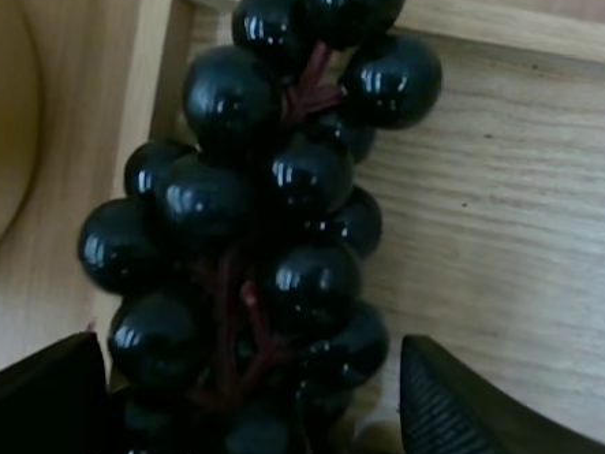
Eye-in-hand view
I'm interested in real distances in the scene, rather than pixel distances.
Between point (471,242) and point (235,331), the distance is 2.5 inches.
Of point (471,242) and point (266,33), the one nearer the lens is point (266,33).
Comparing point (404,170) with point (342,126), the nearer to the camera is point (342,126).
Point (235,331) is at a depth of 4.5 inches.
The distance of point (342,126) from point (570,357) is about 3.3 inches.
